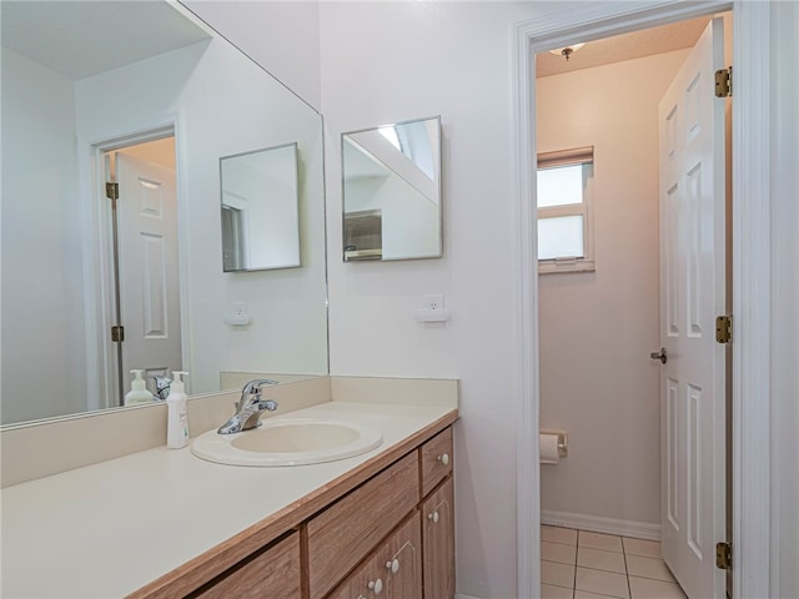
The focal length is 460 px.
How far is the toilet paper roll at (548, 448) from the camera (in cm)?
231.1
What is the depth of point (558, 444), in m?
2.39
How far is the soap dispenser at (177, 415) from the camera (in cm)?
110.6
